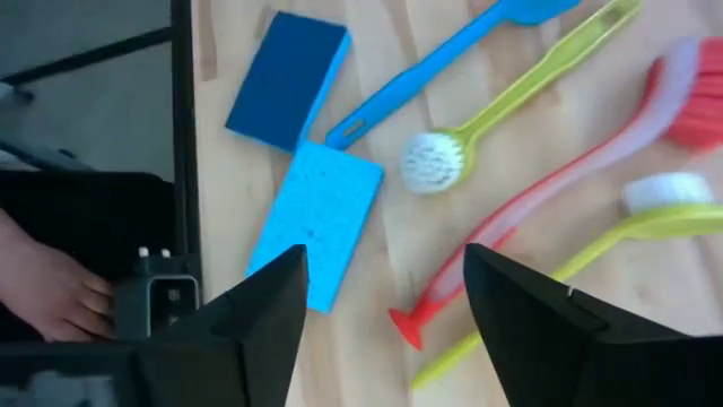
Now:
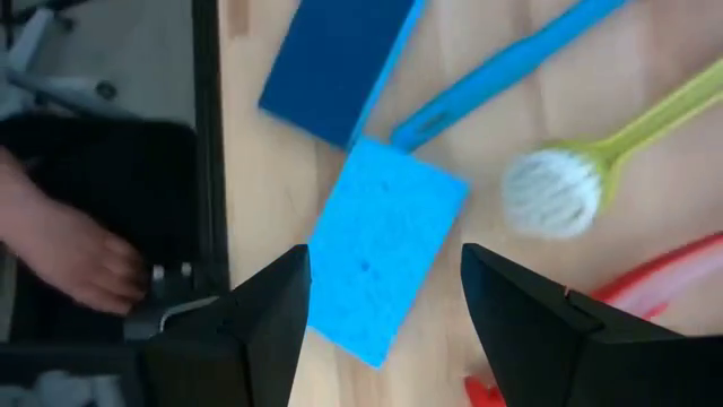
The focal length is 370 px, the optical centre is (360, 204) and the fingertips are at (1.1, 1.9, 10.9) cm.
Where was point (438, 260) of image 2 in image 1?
[365, 224]
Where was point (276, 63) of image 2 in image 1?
[239, 95]
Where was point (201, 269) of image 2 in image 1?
[178, 256]
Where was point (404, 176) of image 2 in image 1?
[337, 166]
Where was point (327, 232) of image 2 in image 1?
[281, 213]
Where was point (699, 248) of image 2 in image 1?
[530, 189]
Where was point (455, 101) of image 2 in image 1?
[368, 112]
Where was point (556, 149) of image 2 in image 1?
[430, 132]
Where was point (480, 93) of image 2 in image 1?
[385, 105]
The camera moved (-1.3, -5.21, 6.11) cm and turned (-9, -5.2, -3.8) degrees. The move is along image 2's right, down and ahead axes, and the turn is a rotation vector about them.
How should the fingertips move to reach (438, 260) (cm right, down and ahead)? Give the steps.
In image 1: (365, 224)
Lens distortion: small
Without the rotation = (365, 224) rotated by (9, 5.2, 3.8) degrees = (399, 167)
Parallax in y = 167 - 260 = -93 px
Pixels from centre = 167 - 204 = -37 px
Depth = (focal length × move down - pixels from centre × move ahead) / parallax = (370 × (-5.21) - (-37) × 6.11) / (-93) = (-1927.7 - (-226.07)) / (-93) = -1701.63 / (-93) = 18.3 cm
Right of the camera = (x - centre x) × depth / focal length = (438 - 360) × 18.3 / 370 = 3.9 cm
Down from the camera = (y - centre y) × depth / focal length = (260 - 204) × 18.3 / 370 = 2.8 cm
Offset = (right, down, depth) - fingertips = (3.9, 2.8, 18.3) - (1.1, 1.9, 10.9) = (2.8, 0.9, 7.4) cm
If I closed now, would that point be between the fingertips? no
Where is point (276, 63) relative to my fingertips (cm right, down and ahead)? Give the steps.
In image 1: (239, 95)
Lens distortion: small
Without the rotation = (239, 95) rotated by (9, 5.2, 3.8) degrees = (279, 25)
Parallax in y = 25 - 63 = -38 px
Pixels from centre = 25 - 204 = -179 px
Depth = (focal length × move down - pixels from centre × move ahead) / parallax = (370 × (-5.21) - (-179) × 6.11) / (-38) = (-1927.7 - (-1093.69)) / (-38) = -834.01 / (-38) = 21.9 cm
Right of the camera = (x - centre x) × depth / focal length = (276 - 360) × 21.9 / 370 = -5.0 cm
Down from the camera = (y - centre y) × depth / focal length = (63 - 204) × 21.9 / 370 = -8.3 cm
Offset = (right, down, depth) - fingertips = (-5.0, -8.3, 21.9) - (1.1, 1.9, 10.9) = (-6.1, -10.2, 11.0) cm
If I closed now, would that point be between the fingertips? no
